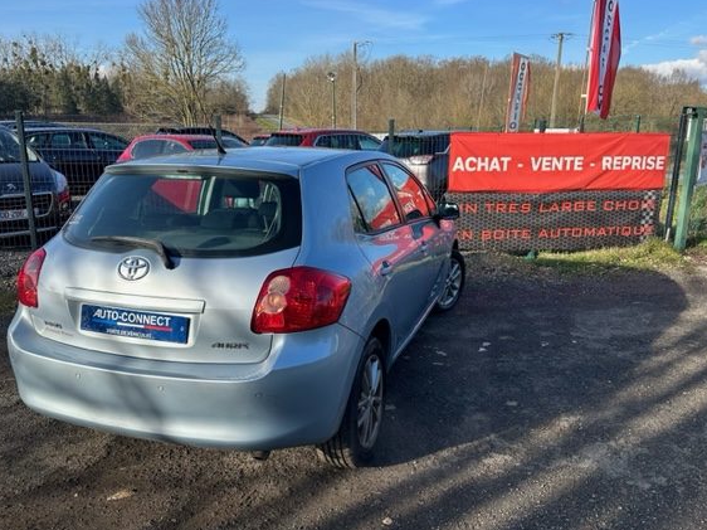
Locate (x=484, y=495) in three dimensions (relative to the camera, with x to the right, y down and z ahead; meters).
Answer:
(0.65, 1.14, 2.95)

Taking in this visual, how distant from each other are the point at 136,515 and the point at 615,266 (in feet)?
22.3

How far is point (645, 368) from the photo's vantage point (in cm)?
454

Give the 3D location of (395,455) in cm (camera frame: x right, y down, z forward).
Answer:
(23, 105, 330)

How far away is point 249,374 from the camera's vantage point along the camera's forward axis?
2.55 meters

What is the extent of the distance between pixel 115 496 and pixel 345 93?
6256cm

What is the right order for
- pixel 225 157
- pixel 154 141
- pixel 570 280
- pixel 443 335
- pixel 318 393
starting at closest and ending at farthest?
1. pixel 318 393
2. pixel 225 157
3. pixel 443 335
4. pixel 570 280
5. pixel 154 141

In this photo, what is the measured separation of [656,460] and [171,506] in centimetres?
256

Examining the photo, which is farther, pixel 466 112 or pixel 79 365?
pixel 466 112

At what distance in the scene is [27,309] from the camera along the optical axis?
2.99 meters

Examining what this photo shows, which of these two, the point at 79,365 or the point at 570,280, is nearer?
the point at 79,365

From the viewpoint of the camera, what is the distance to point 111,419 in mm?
2708

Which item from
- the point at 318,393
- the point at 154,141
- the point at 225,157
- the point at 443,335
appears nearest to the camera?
the point at 318,393

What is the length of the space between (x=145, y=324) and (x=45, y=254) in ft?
2.57

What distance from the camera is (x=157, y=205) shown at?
3.06 meters

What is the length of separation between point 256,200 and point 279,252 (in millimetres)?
403

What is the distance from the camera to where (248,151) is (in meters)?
3.42

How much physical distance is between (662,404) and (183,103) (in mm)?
34393

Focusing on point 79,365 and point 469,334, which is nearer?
point 79,365

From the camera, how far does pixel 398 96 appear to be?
5958 cm

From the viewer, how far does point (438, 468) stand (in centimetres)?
317

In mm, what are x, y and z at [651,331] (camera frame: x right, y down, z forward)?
(2700, 604, 5380)

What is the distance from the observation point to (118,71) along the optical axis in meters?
52.3
